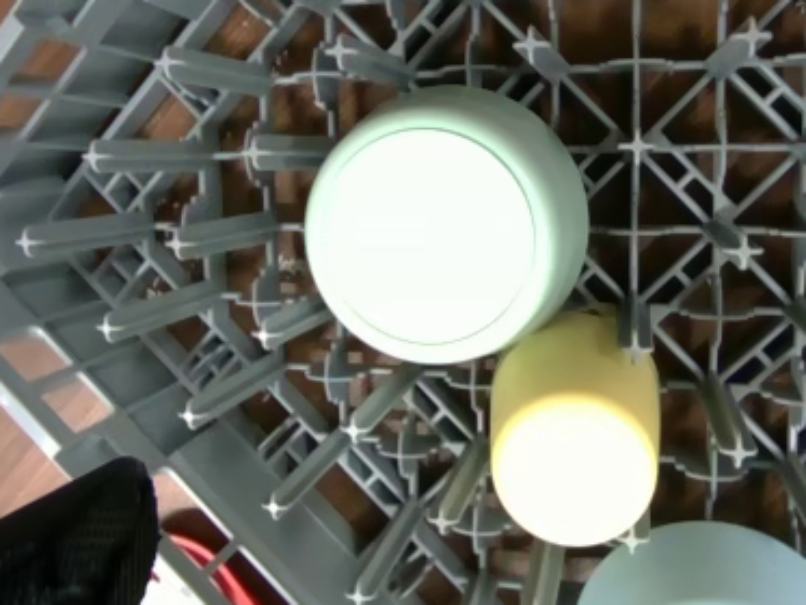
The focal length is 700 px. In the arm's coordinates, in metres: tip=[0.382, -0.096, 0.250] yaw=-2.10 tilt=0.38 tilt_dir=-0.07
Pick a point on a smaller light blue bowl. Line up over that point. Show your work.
Smaller light blue bowl: pixel (714, 575)
Where the gripper would land: (573, 283)
Offset right in the image ~ 0.058 m
Offset up in the image ~ -0.117 m
Image right, in the arm's axes = (cos(yaw), sin(yaw)) = (cos(-2.10), sin(-2.10)) = (-0.505, -0.863)
Image up, in the arm's axes = (-sin(yaw), cos(yaw)) = (0.863, -0.505)
Move = offset right * image right + offset up * image up = 0.058 * (-0.505, -0.863) + (-0.117) * (0.863, -0.505) = (-0.130, 0.009) m
Target = tip + move = (0.382, -0.096) + (-0.130, 0.009) = (0.252, -0.087) m
Distance to move = sqrt((-0.130)**2 + 0.009**2) = 0.130 m
Lined up before the move (within 0.02 m)? 0.130 >= 0.02, so no
